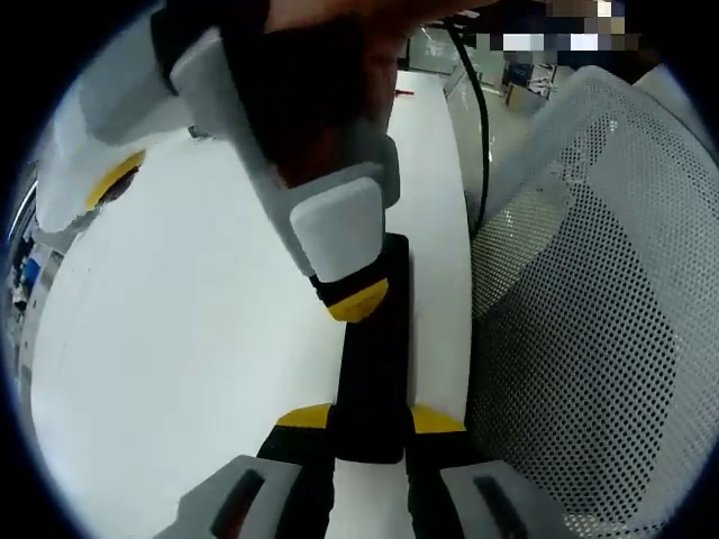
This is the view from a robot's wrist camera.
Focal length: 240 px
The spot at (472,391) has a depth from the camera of 0.14 metres.
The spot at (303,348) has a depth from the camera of 0.15 metres.
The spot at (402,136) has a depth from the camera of 0.31 metres.
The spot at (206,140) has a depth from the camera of 0.37 metres.
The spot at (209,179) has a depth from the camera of 0.27 metres.
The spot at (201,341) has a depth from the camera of 0.14 metres.
